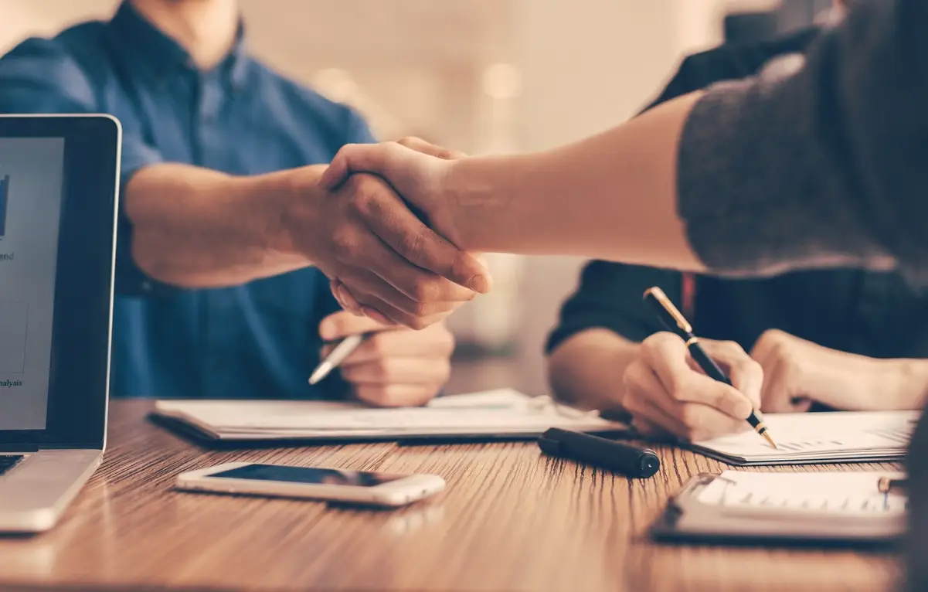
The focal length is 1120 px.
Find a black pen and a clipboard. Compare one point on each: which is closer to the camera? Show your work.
Black pen: pixel (696, 349), depth ~ 70.2 cm
Clipboard: pixel (766, 525), depth ~ 48.1 cm
Compare the depths: 48.1 < 70.2
Answer: clipboard
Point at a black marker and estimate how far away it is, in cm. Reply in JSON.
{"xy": [599, 452], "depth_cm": 62.1}
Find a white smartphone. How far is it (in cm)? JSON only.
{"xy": [312, 482], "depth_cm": 55.7}
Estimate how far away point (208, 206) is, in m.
0.82
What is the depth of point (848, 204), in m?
0.46
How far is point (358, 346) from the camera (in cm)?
85.5
